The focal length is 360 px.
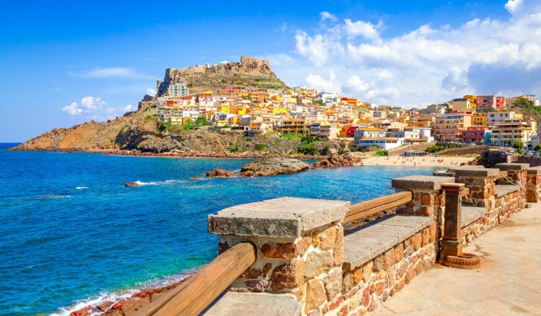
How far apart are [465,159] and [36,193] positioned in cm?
6921

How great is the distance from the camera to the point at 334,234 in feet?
10.6

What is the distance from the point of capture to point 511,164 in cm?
953

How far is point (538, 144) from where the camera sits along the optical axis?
65911 mm

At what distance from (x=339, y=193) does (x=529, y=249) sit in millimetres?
28847

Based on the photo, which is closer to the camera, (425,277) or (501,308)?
(501,308)

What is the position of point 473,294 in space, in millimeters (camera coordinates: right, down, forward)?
(2577, 1727, 4604)

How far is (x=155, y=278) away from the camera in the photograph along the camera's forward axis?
13598mm

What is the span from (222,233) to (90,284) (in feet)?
42.0

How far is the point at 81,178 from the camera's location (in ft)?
176

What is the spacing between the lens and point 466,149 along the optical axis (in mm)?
74657

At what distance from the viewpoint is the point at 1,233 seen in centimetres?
2180

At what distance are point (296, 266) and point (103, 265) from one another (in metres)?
14.9

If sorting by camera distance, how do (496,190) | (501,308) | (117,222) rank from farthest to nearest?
(117,222), (496,190), (501,308)

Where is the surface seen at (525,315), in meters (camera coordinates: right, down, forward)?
(2.83, 1.74, 4.01)

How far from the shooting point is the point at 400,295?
14.9 feet

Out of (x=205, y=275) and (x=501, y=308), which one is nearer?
(x=205, y=275)

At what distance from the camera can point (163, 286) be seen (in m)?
12.4

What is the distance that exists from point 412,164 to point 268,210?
226ft

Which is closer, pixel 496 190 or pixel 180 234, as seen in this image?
pixel 496 190

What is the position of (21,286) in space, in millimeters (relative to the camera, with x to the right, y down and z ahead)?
(-8953, 4638, 13387)

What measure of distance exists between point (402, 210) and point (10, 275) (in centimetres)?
1563

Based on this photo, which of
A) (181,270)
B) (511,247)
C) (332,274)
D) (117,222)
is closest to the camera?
(332,274)
